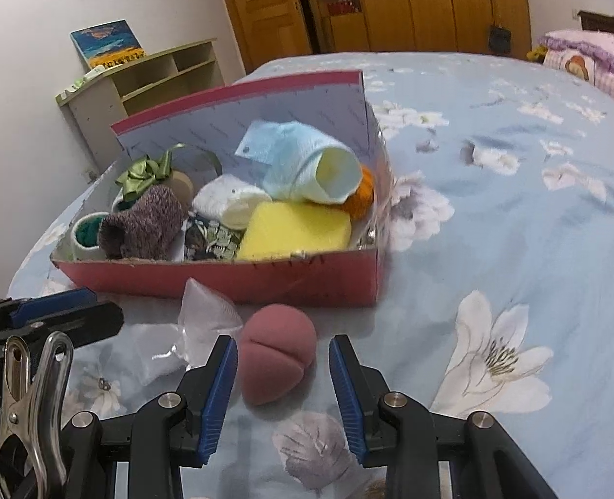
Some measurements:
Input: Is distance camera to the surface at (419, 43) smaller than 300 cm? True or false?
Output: true
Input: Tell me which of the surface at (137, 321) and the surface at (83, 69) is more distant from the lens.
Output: surface at (83, 69)
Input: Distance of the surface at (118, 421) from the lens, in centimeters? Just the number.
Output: 6.3
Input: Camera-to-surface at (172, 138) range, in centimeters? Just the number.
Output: 28.5
